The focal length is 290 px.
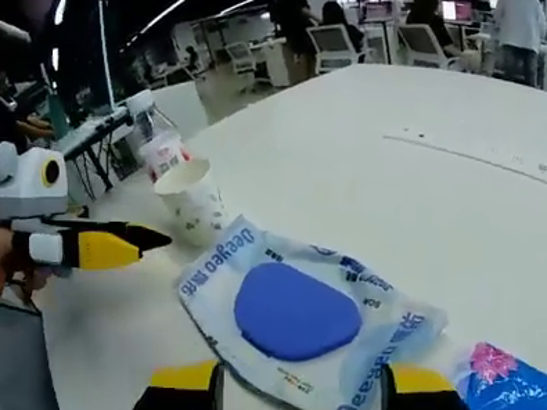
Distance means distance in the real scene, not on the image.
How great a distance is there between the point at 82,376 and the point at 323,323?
251 mm

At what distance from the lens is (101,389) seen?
196mm

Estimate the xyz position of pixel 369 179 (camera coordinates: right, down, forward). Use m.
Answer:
(0.118, -0.033, 0.349)

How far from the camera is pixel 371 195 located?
0.320 meters

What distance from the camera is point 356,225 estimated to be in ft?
0.945

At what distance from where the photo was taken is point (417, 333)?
157 millimetres

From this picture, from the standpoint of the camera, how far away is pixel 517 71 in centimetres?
168.3

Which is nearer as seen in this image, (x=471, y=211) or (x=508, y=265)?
(x=508, y=265)

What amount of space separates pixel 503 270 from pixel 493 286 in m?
0.022

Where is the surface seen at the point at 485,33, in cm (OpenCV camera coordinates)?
(178.2, -159.6, 173.0)

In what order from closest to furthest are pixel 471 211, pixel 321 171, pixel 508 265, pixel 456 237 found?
pixel 508 265 → pixel 456 237 → pixel 471 211 → pixel 321 171

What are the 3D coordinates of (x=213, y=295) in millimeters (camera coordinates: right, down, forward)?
(-54, 79, 247)

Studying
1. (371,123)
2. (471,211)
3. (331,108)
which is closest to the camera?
(471,211)

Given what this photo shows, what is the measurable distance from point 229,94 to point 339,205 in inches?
188.83

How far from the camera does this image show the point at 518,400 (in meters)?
0.097

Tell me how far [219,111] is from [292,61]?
4.122 feet

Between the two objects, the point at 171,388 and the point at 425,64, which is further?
the point at 425,64

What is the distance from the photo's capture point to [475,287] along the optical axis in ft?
0.615

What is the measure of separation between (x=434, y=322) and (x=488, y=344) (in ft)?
0.144

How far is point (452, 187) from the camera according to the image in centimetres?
29.4

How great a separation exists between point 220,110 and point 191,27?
8.097ft

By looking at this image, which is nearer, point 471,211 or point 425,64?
point 471,211

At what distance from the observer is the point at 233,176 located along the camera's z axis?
449 millimetres
